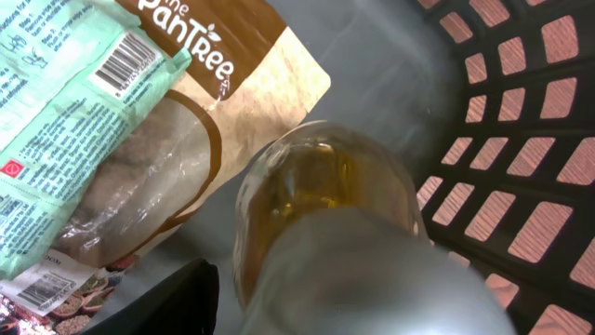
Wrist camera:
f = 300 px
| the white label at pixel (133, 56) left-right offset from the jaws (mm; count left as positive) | +70 |
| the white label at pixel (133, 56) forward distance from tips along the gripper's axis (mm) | 66 |
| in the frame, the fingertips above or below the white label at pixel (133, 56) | below |
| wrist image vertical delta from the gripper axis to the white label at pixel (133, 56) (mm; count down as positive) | -59 |
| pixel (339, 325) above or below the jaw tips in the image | below |
